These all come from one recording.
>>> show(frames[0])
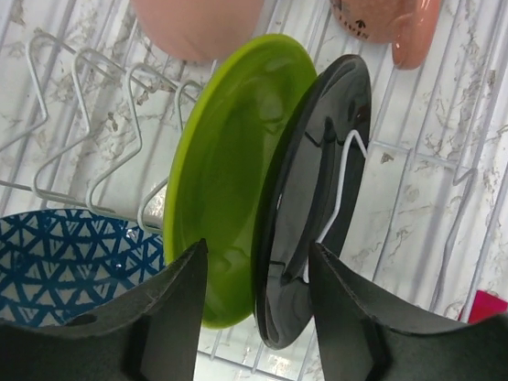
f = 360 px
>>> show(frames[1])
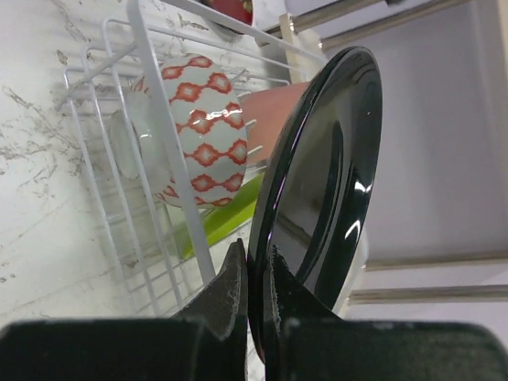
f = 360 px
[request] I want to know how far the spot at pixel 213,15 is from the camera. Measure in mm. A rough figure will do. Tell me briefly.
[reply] Estimated at 265 mm.
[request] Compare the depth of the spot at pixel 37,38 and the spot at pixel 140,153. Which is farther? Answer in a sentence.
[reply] The farther one is the spot at pixel 37,38.
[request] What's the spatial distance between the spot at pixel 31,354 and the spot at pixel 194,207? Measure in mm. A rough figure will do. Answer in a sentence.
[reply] It comes to 174 mm.
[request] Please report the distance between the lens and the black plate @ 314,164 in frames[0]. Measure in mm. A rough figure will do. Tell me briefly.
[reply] Around 148 mm.
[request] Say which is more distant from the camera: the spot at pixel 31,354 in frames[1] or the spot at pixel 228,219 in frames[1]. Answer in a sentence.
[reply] It's the spot at pixel 228,219 in frames[1].
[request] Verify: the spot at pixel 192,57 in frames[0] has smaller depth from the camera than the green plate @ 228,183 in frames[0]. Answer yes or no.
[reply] no
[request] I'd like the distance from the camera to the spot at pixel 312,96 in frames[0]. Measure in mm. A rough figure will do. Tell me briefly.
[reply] Approximately 132 mm.
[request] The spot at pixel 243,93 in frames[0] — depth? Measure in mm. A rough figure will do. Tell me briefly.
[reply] Around 159 mm.
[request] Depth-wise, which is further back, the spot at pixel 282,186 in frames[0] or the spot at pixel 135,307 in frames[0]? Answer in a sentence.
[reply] The farther one is the spot at pixel 282,186 in frames[0].
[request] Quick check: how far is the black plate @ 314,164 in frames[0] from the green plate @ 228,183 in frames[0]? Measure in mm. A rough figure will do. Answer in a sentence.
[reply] I'd say 41 mm.
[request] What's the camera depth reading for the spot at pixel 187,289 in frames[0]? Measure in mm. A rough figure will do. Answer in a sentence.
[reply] It's roughly 105 mm from the lens.
